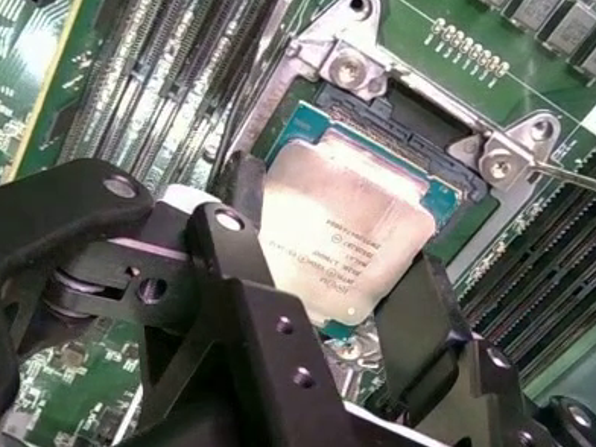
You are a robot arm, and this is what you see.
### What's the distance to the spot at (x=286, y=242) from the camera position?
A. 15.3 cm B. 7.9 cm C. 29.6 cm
A

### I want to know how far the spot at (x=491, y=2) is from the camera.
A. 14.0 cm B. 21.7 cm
A

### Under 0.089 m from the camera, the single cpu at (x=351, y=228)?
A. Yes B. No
B

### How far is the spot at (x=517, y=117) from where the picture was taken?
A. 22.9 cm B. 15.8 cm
B

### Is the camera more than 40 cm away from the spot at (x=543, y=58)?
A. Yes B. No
B

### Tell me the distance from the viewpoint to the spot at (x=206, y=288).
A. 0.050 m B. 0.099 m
B

